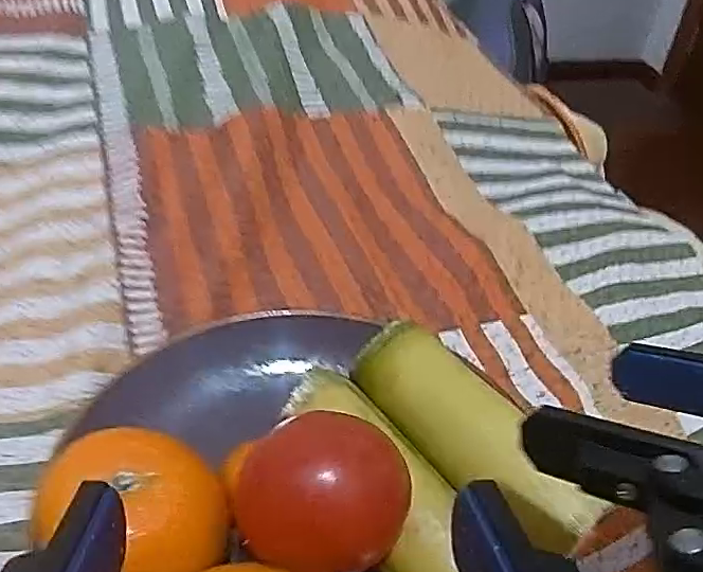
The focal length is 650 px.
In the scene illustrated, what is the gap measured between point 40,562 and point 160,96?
0.349 meters

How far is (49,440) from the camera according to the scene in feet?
0.759

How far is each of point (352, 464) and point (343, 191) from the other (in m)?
0.220

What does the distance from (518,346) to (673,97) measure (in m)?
2.065

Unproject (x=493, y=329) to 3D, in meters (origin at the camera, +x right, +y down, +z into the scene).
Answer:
(0.068, 0.020, 0.305)

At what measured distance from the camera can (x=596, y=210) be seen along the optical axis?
1.301 ft

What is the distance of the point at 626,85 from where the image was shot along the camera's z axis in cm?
202.3

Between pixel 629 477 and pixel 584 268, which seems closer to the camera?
pixel 629 477

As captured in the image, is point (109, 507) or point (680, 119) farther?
point (680, 119)

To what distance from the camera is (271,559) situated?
0.560ft

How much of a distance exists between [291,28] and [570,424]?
1.259 ft

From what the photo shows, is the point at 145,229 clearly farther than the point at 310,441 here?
Yes

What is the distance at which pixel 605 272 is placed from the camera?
1.141 ft

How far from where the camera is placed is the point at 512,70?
4.491 feet

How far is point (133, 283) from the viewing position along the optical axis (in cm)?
29.4

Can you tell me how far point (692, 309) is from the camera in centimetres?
34.8

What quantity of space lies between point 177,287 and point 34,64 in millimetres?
209

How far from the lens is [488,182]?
16.13 inches

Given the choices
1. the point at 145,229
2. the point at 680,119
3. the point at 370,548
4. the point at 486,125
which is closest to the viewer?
the point at 370,548

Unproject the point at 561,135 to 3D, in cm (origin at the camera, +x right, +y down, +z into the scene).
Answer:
(16.7, -12.0, 48.7)

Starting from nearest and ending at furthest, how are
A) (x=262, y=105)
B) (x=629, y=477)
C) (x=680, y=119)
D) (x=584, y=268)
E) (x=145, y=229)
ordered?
(x=629, y=477), (x=145, y=229), (x=584, y=268), (x=262, y=105), (x=680, y=119)

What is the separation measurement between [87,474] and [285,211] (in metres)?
0.195

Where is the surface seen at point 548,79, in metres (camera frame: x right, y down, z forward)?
(0.624, -0.646, 1.907)
